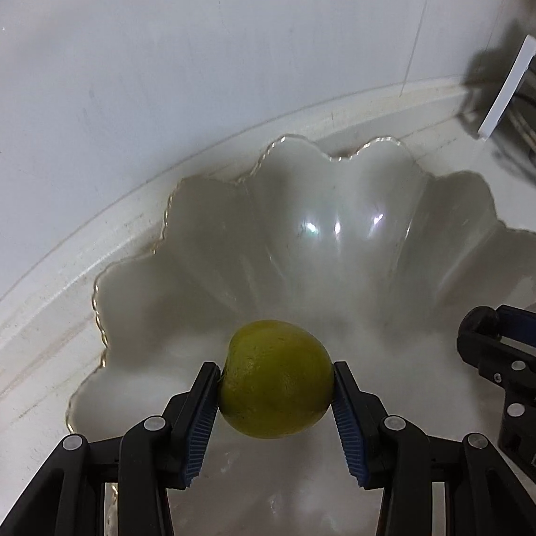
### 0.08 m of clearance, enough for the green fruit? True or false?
True

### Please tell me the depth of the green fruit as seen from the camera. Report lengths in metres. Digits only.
0.094

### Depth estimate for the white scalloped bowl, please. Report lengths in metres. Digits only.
0.178

